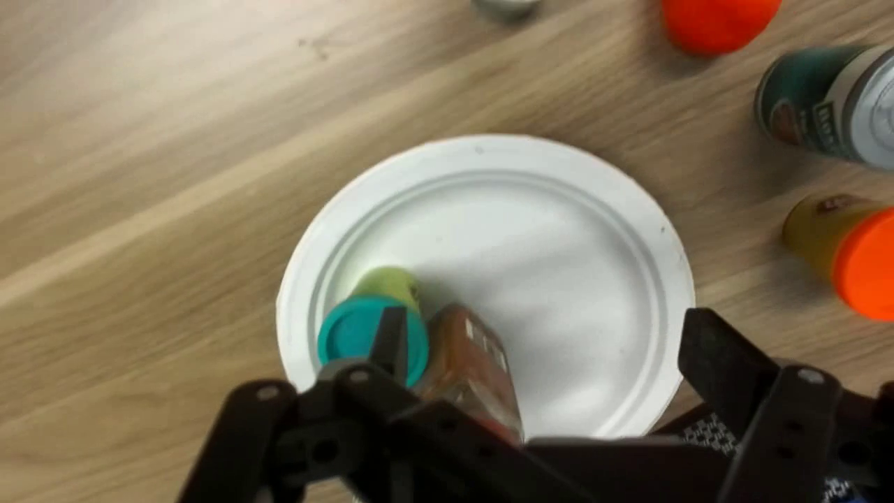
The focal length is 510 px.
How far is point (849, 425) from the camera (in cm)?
11.1
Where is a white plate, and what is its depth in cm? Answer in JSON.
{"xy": [573, 245], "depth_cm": 27.0}
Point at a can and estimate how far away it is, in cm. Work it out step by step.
Position in the image: (824, 105)
Edges: (823, 47), (823, 154)
Span in the image = 154 - 47 = 107 px
True span: about 4.5 cm
Depth = focal length * true span / span in the image = 510 * 4.5 / 107 = 21.4 cm
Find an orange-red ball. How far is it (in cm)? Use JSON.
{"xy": [719, 22], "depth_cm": 19.7}
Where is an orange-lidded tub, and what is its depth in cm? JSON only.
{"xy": [852, 245], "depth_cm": 21.7}
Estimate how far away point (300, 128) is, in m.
0.253
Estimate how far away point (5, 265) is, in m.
0.283
